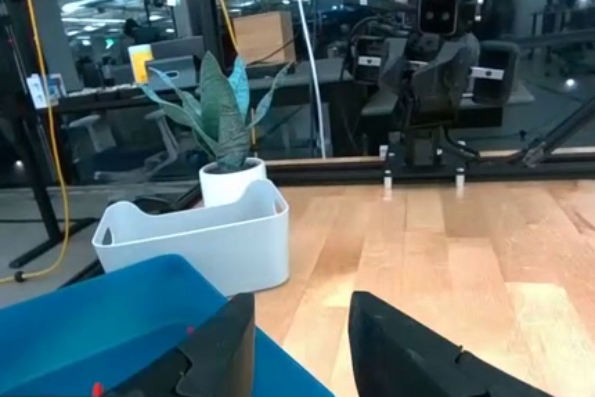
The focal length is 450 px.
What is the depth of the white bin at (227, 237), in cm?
43.1
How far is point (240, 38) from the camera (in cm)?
128.1
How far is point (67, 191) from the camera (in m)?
3.646
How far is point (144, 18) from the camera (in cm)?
289.6
